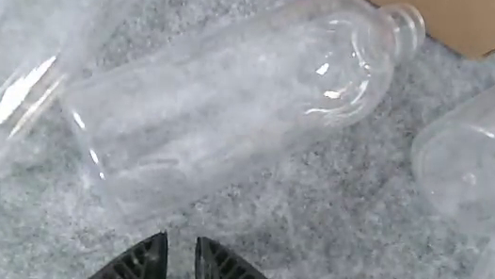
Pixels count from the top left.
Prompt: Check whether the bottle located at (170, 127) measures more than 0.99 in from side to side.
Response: yep

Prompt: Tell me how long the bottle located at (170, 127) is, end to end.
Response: 5.2 in

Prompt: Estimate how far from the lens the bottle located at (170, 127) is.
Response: 5.5 in

